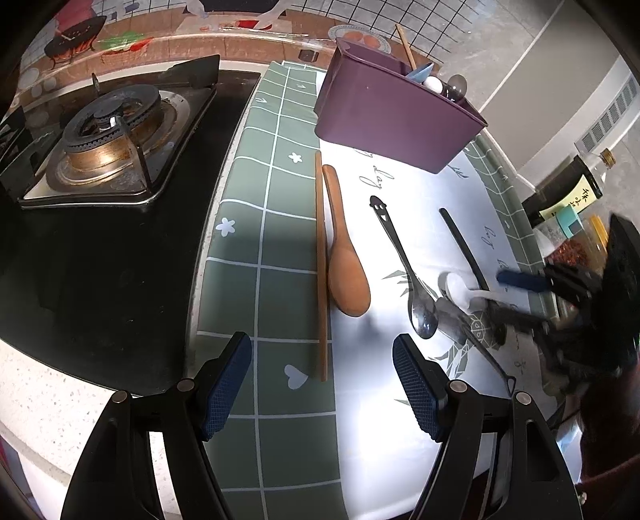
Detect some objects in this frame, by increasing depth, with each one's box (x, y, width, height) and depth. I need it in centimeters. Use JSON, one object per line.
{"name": "wooden spoon", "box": [322, 165, 49, 152], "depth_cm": 15.9}
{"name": "blue plastic utensil", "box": [405, 63, 29, 21], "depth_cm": 16.2}
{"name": "silver metal spoon", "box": [370, 196, 68, 143], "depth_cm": 18.4}
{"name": "black utensil handle", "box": [464, 327, 53, 69], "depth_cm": 18.6}
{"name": "purple plastic container", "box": [314, 38, 173, 135], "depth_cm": 19.5}
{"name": "black utensil handle", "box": [370, 196, 45, 82], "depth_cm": 22.1}
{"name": "black utensil handle", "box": [439, 208, 52, 83], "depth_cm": 24.4}

